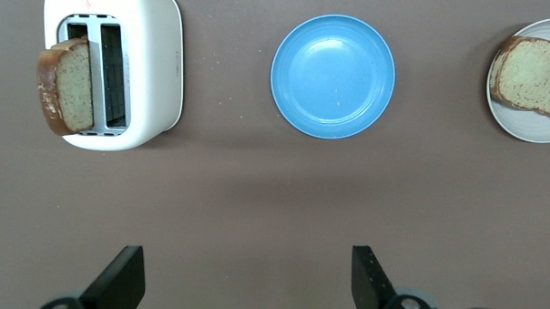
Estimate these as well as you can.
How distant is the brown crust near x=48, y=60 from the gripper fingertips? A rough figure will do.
33 cm

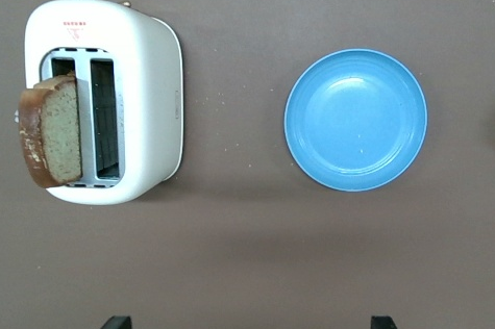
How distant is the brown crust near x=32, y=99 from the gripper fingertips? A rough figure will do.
32 cm

